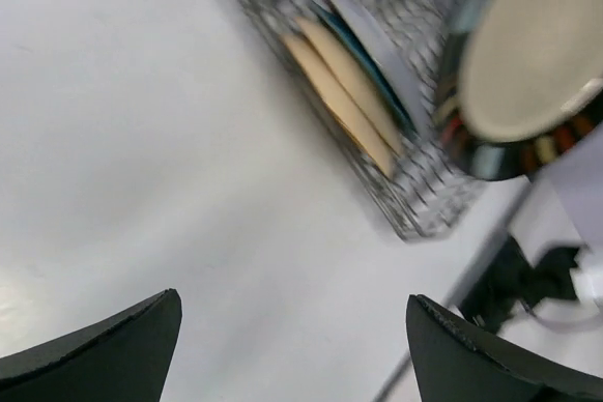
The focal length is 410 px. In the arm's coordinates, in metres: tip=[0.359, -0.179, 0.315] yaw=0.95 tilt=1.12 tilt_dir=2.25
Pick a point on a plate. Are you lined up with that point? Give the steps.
Plate: pixel (349, 116)
Going straight down, the gripper lands at: (156, 310)
Gap right in the picture ≈ 0.138 m
Gap up in the picture ≈ 0.185 m
Picture right, in the arm's axes = (cos(yaw), sin(yaw)) = (cos(0.95), sin(0.95)) = (0.582, 0.813)
Picture up, in the arm's axes = (-sin(yaw), cos(yaw)) = (-0.813, 0.582)
Move = gap right × picture right + gap up × picture up = 0.138 × (0.582, 0.813) + 0.185 × (-0.813, 0.582) = (-0.070, 0.220) m
New position = tip + move = (0.359, -0.179) + (-0.070, 0.220) = (0.289, 0.041) m
Length of the move = √((-0.070)² + 0.220²) = 0.231 m
Lined up (within 0.02 m)? 0.231 ≥ 0.02, so no
